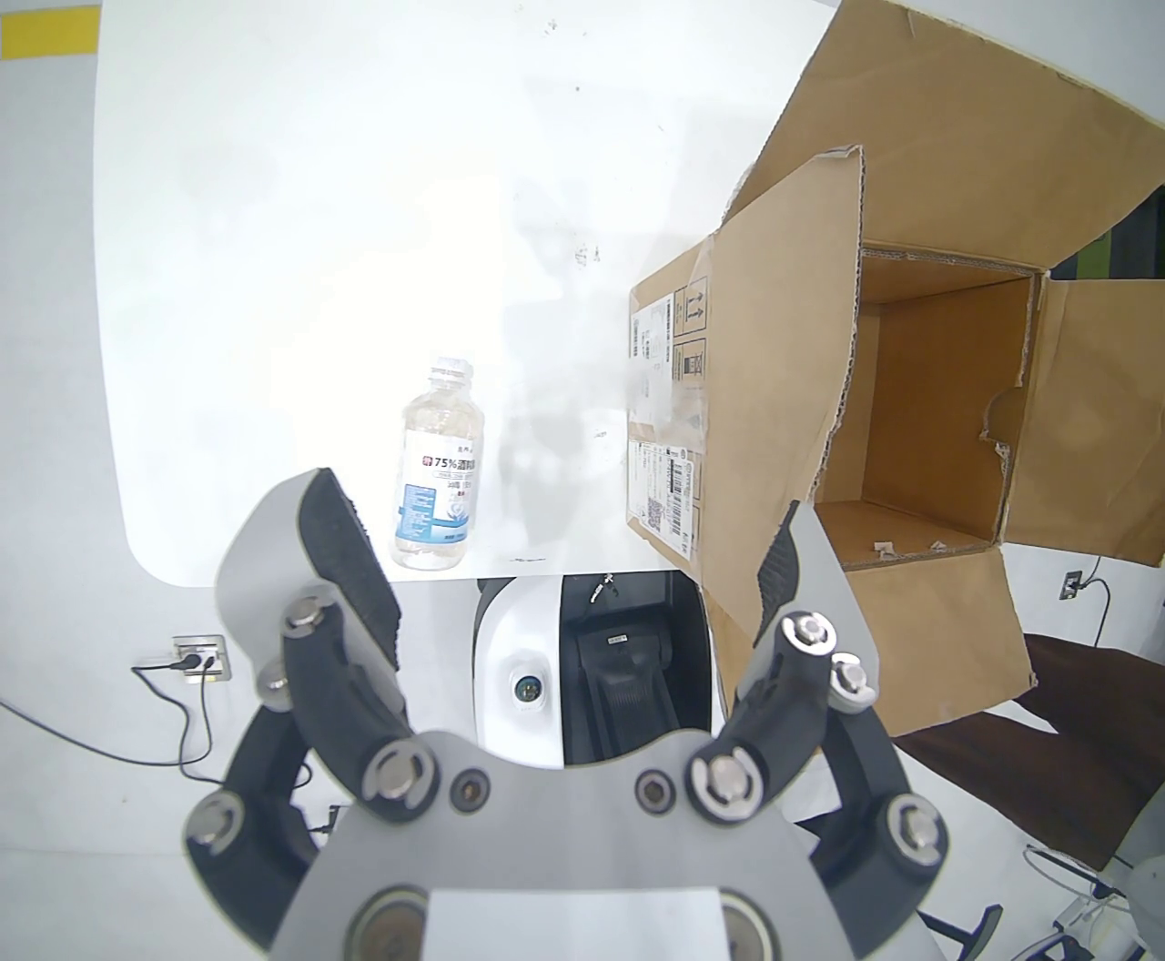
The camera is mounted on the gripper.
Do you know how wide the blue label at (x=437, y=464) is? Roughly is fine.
about 6 centimeters
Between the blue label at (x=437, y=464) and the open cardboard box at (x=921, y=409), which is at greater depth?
the open cardboard box
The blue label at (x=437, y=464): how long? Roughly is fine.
about 9 centimeters
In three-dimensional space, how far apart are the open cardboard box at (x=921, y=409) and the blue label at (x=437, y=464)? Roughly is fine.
about 48 centimeters
